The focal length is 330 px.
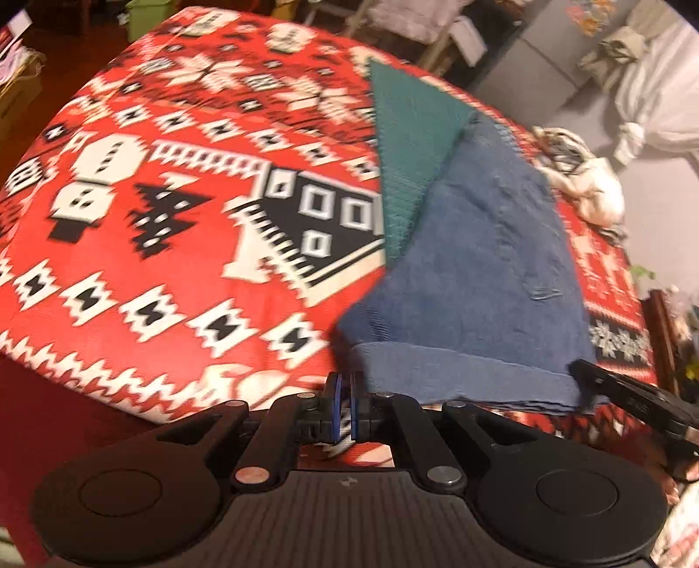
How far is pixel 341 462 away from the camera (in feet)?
0.601

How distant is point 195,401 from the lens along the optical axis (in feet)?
0.513

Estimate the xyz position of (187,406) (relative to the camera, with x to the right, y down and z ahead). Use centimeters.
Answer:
(-8.7, 5.5, 15.4)

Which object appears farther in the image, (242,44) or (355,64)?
(355,64)

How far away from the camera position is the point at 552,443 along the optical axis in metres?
0.064

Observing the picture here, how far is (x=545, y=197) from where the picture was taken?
0.369 meters

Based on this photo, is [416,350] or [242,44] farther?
[242,44]

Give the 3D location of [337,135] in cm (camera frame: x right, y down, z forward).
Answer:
(-1.2, -16.4, 28.5)

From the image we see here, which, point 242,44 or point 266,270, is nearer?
point 266,270

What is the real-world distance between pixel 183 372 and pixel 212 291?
0.170 feet

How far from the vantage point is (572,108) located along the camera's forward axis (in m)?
1.275

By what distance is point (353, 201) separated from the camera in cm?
25.5

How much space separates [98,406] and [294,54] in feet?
1.441

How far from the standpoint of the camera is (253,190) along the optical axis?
22.1 cm

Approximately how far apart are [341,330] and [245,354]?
2.24 inches

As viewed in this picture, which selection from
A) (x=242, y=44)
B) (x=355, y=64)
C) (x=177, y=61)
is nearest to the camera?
(x=177, y=61)

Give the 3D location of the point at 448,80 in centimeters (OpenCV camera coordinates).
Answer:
(54.5, -124.1, 143.1)

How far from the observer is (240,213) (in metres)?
0.209

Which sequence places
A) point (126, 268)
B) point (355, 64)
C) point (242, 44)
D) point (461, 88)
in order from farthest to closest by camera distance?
point (461, 88) → point (355, 64) → point (242, 44) → point (126, 268)

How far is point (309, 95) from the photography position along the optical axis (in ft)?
0.979

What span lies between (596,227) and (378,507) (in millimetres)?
682

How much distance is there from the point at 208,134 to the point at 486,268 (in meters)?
0.267

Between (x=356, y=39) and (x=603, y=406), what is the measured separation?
5.718ft
